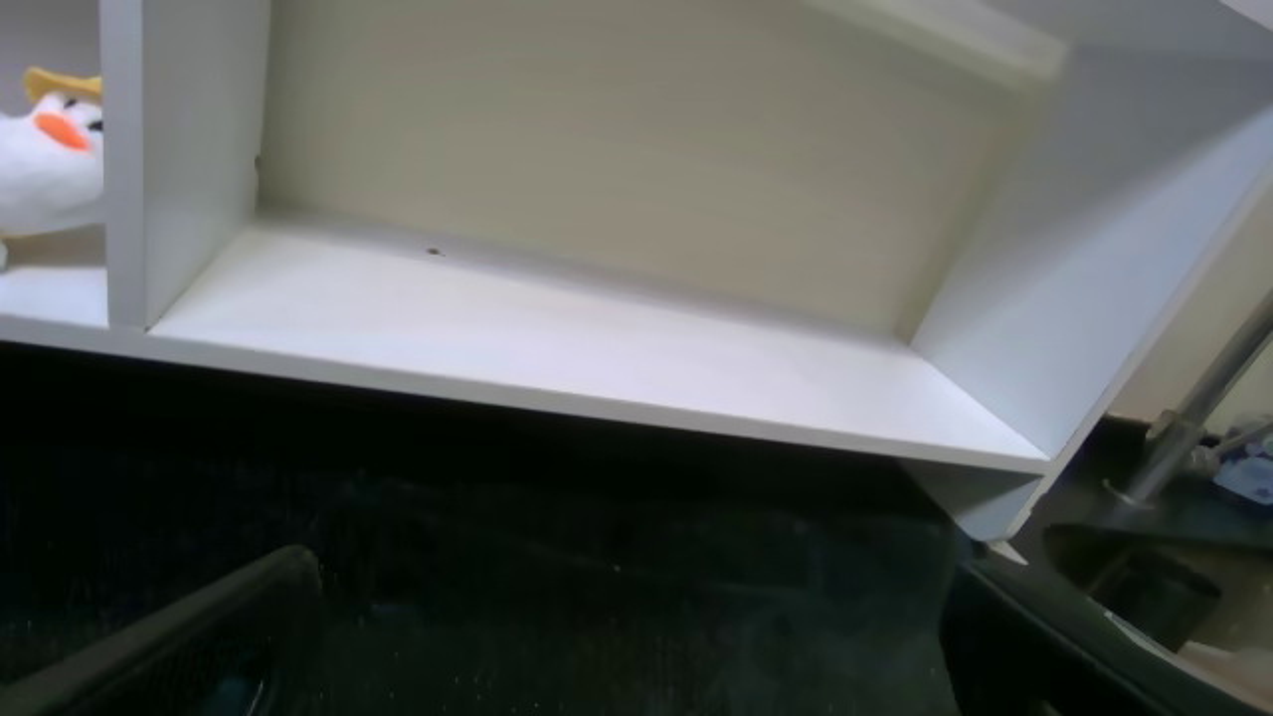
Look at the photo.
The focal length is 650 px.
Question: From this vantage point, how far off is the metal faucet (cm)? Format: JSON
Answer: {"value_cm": 61.5}

